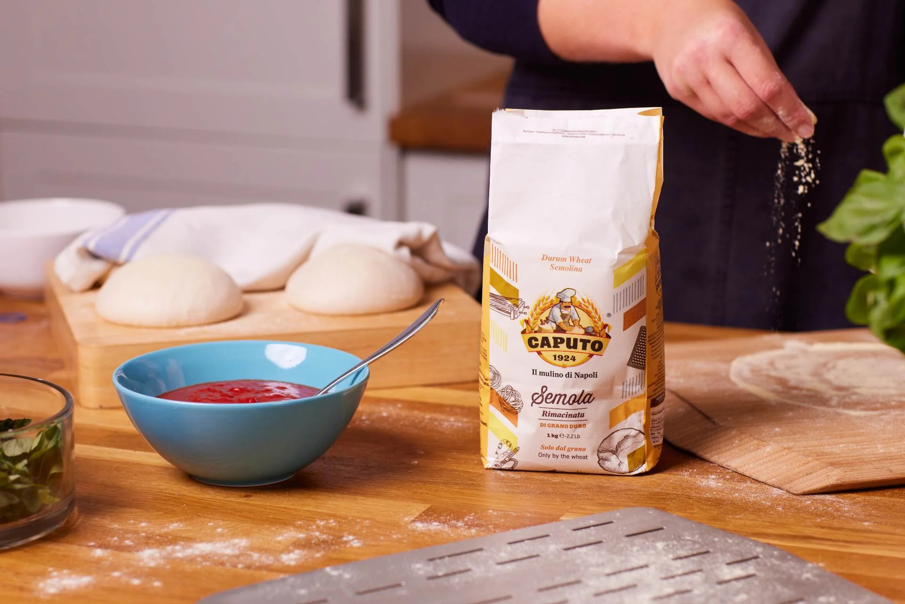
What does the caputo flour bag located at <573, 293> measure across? About 119 mm.
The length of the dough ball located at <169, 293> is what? Best guess, 115 mm.
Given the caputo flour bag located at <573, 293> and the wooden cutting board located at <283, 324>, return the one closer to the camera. It looks like the caputo flour bag is nearer.
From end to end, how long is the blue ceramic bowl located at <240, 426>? About 153 mm, I think.
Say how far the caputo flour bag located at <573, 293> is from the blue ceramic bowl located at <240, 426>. It's about 237 mm.
